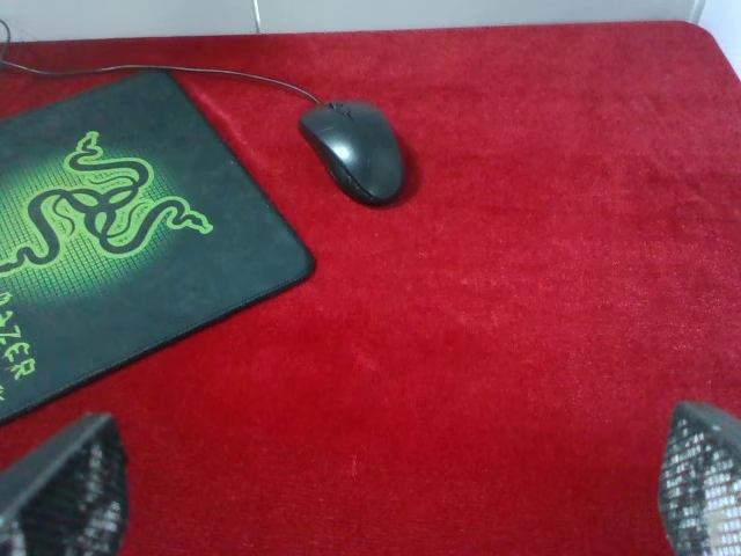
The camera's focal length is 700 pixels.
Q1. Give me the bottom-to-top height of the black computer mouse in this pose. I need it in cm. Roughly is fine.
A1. 4 cm.

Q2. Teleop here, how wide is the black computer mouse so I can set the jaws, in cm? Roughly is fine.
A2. 6 cm.

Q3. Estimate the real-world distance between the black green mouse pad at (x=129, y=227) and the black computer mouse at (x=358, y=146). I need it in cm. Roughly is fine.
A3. 17 cm.

